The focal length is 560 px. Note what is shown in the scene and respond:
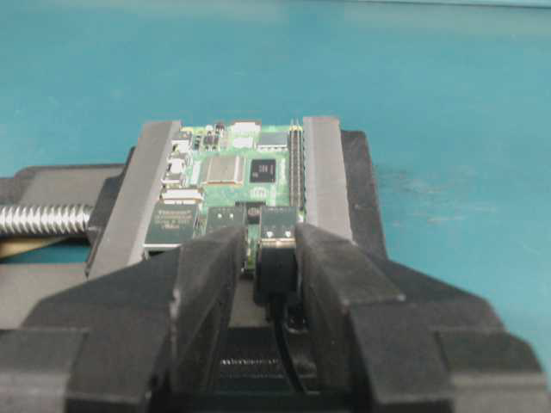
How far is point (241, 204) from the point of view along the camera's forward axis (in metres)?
0.220

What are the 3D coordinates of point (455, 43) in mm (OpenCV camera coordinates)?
(148, -138, 453)

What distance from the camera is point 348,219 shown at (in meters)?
0.208

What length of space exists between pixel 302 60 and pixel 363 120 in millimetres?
103

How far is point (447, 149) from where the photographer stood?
13.41 inches

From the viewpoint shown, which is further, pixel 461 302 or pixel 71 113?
pixel 71 113

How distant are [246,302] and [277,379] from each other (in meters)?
0.032

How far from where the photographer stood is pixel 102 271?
19.3 cm

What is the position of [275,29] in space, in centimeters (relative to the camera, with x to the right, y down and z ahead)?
(0.3, -16.5, 50.1)

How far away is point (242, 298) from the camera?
214 millimetres

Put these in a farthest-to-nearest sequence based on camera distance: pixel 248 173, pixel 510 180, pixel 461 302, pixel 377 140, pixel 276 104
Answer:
pixel 276 104 → pixel 377 140 → pixel 510 180 → pixel 248 173 → pixel 461 302

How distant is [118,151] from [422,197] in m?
0.192

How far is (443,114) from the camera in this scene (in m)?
0.371

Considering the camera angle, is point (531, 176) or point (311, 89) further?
point (311, 89)

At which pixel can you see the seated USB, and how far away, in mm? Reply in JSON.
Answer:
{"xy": [277, 268], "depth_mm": 183}

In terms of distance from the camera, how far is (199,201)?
22.0 cm

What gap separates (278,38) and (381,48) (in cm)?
9.0

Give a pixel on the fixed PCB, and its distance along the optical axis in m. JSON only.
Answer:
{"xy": [233, 176], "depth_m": 0.232}

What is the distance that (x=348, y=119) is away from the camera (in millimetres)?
374
